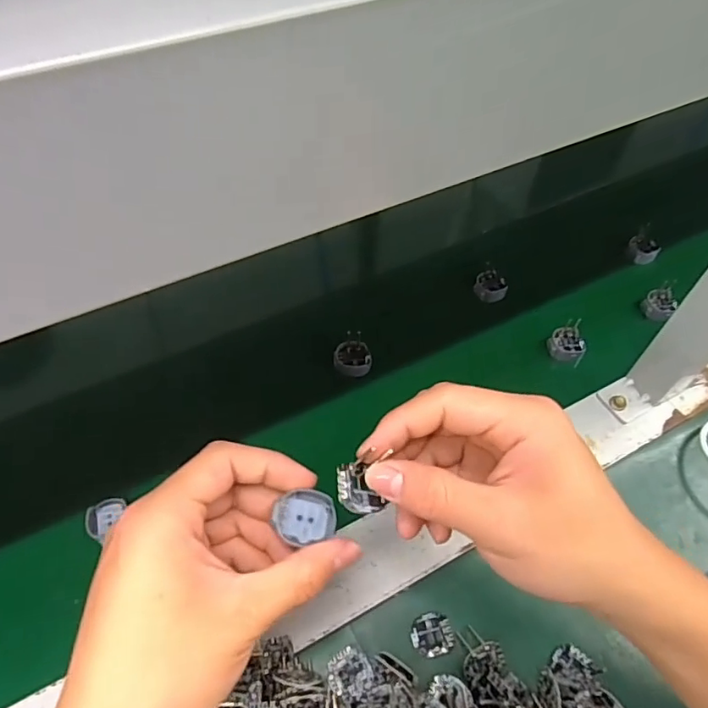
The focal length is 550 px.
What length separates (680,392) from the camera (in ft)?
1.348

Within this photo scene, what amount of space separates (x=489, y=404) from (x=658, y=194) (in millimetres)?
518

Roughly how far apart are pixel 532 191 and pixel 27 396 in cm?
93.3

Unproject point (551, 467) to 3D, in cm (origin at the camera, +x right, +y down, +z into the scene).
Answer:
(7.9, 4.5, 21.7)

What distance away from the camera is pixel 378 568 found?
334mm

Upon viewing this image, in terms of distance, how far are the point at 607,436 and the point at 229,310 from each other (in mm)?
721

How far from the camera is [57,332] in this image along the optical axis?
988 millimetres

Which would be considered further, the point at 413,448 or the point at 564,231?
the point at 564,231

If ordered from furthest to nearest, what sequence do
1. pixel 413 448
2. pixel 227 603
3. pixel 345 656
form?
pixel 345 656 → pixel 413 448 → pixel 227 603

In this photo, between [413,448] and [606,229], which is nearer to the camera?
[413,448]

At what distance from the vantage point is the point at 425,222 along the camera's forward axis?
1286 mm

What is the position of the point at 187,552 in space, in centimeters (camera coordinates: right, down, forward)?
(-6.4, 7.6, 20.9)

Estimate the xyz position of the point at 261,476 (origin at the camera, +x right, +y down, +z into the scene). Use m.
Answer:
(-0.041, 0.054, 0.241)

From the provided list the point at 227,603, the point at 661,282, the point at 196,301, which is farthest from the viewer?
the point at 196,301

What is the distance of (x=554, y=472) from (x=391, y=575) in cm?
15.5

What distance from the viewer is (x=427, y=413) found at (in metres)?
0.231

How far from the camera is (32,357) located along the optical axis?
0.958 m

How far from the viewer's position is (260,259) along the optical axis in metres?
0.971

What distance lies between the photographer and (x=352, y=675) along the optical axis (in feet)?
0.929

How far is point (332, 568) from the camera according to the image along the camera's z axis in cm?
23.3

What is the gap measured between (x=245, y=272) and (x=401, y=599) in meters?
0.742

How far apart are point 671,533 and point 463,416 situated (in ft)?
0.731

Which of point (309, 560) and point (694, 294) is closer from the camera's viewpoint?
point (309, 560)
